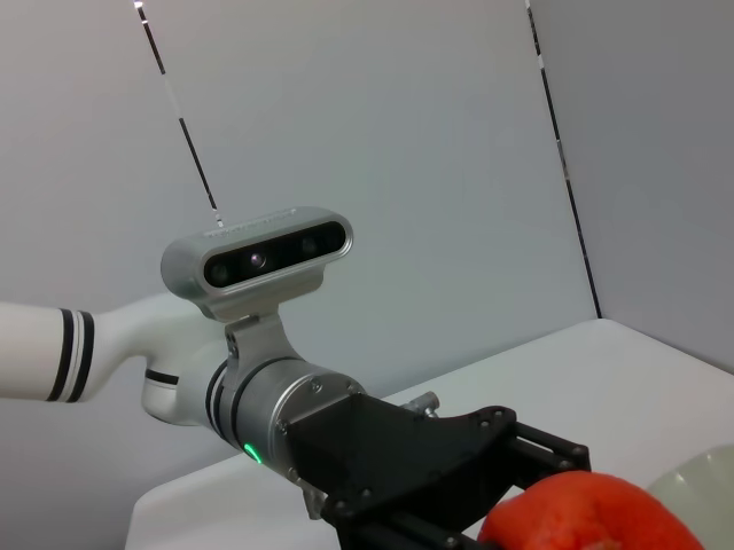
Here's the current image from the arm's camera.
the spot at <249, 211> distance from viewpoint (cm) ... 78
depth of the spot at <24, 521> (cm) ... 80
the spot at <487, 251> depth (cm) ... 83
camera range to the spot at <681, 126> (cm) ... 61
